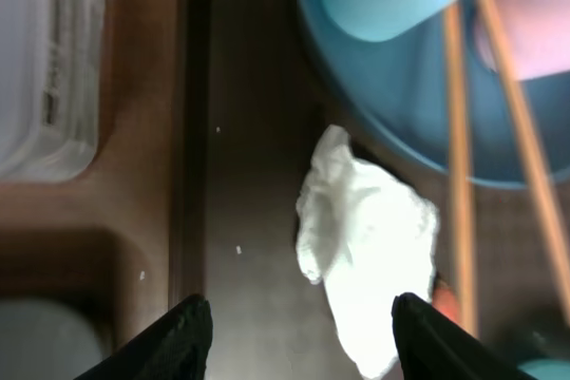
- how much further does the gripper need to advance to be level with the crumpled white paper scrap
(Unit: inches)
- Roughly 2.4 inches.
- What lateral correction lines the TCP up with the crumpled white paper scrap (inches)?
- Right by 1.4 inches.
